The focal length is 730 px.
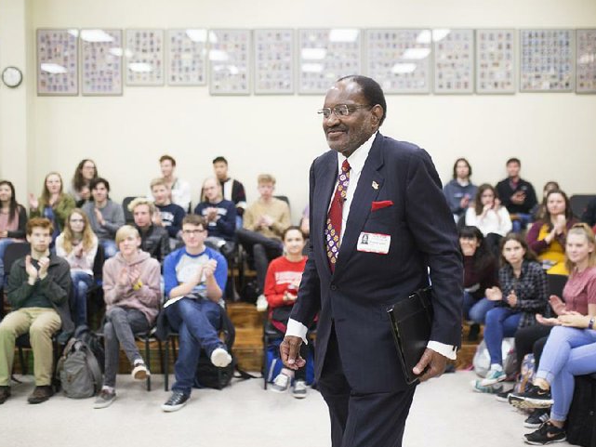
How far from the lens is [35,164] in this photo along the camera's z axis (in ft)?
25.9

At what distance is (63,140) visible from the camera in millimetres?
7887

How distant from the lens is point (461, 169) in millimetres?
7396

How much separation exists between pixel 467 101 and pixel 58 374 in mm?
4980

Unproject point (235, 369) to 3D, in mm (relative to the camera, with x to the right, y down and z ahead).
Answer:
(-445, 1044, 5219)

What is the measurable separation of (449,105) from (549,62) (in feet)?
3.72

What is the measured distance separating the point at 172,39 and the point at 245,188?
1756mm

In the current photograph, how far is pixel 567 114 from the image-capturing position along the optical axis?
7675mm

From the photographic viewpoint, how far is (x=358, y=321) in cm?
199

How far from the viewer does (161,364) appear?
5.31 metres

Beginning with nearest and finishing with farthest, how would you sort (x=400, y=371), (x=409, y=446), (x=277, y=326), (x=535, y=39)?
1. (x=400, y=371)
2. (x=409, y=446)
3. (x=277, y=326)
4. (x=535, y=39)

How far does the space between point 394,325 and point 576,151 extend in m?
6.47

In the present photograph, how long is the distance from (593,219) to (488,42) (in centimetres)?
226

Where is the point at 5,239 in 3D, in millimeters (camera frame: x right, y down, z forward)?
(-2639, 143, 6648)

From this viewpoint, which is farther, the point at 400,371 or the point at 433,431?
the point at 433,431

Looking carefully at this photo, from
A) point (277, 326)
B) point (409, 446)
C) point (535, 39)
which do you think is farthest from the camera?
point (535, 39)

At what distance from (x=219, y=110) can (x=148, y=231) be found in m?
2.18

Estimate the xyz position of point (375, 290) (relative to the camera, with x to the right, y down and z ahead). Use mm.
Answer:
(210, 182, 1979)

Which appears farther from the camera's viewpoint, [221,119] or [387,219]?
[221,119]

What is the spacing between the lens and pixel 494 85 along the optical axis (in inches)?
303

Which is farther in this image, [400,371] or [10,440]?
[10,440]

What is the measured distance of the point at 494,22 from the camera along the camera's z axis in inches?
301

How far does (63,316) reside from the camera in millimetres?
4938
